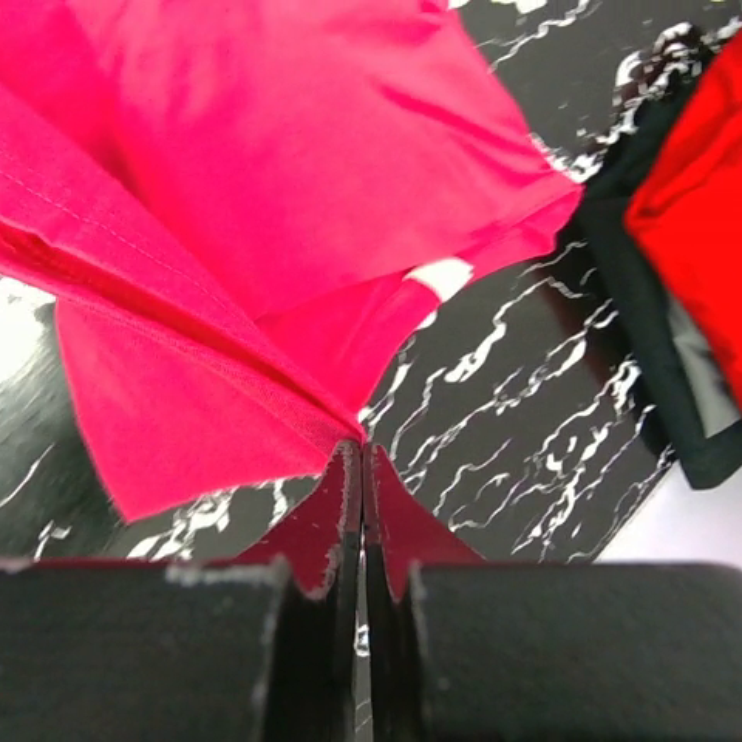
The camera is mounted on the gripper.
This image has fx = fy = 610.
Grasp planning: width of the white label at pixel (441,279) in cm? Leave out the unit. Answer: 2.2
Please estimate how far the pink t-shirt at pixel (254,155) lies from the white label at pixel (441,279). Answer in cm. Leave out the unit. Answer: 12.0
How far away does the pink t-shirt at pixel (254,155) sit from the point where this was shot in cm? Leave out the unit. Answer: 29.8
